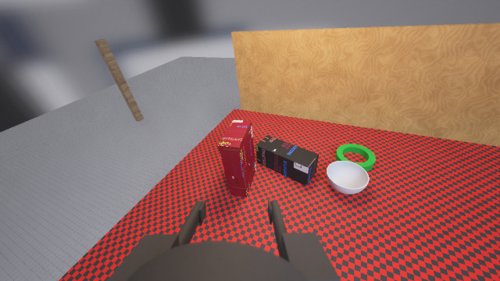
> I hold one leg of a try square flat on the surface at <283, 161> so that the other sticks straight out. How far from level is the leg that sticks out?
1 degree.
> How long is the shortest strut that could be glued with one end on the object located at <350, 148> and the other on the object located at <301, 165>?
8 cm.
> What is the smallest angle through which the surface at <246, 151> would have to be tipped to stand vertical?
0 degrees.
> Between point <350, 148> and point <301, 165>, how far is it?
23 cm.
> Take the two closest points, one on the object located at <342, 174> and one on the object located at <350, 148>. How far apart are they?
2 cm.
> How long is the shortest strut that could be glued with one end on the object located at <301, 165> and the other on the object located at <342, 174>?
3 cm.
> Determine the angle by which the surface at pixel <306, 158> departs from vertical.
90 degrees.
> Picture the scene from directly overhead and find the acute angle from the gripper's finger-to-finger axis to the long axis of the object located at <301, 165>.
39 degrees.
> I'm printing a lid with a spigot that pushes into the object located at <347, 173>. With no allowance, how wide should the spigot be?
10 cm.
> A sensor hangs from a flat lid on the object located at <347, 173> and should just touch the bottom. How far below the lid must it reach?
4 cm.
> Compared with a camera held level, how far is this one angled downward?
37 degrees.
